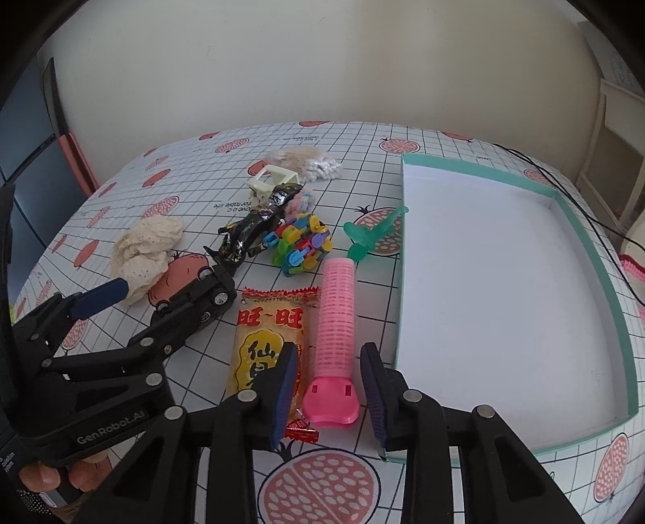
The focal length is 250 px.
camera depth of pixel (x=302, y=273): 19 centimetres
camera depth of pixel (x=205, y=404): 13 centimetres
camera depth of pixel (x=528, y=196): 23 centimetres
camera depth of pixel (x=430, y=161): 25 centimetres
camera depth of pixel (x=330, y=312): 14 centimetres
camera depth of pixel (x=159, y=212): 29 centimetres
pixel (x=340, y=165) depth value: 27 centimetres
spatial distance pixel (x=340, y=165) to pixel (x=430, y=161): 11 centimetres
